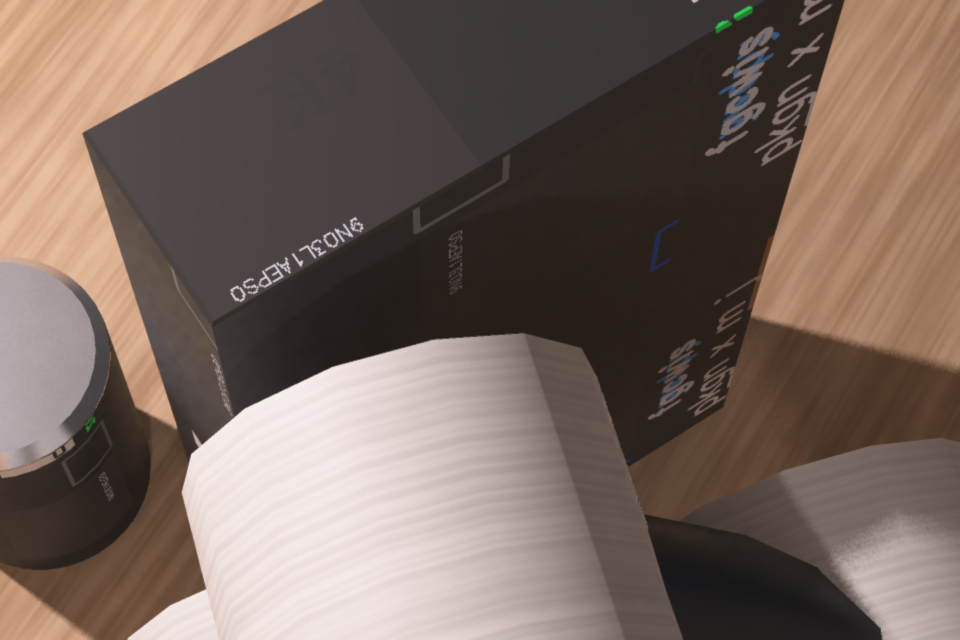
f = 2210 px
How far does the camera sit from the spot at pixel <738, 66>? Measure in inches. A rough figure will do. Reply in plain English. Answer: About 22in.
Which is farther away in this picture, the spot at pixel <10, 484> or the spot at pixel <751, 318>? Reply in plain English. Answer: The spot at pixel <751, 318> is more distant.
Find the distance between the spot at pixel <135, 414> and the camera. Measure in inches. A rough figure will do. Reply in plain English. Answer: 30in from the camera.
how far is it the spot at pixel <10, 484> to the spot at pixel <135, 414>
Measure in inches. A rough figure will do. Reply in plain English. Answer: They're about 3in apart.
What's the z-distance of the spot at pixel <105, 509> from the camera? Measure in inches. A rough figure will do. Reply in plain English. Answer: Estimated at 30in.
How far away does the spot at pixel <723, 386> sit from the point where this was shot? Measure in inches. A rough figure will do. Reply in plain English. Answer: Roughly 31in from the viewpoint.
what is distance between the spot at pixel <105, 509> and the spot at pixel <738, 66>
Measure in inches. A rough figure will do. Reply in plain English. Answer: It's about 12in.
